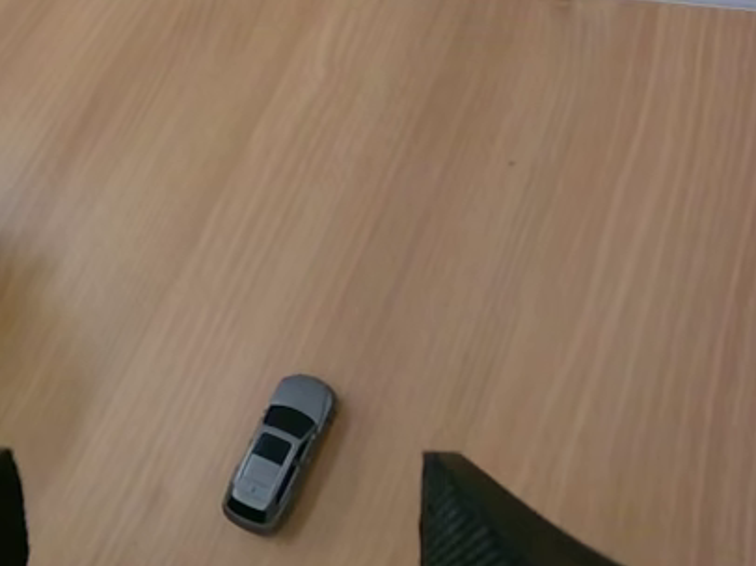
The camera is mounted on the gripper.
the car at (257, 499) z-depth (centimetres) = 28.2
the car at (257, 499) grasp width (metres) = 0.026
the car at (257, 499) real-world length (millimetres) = 66
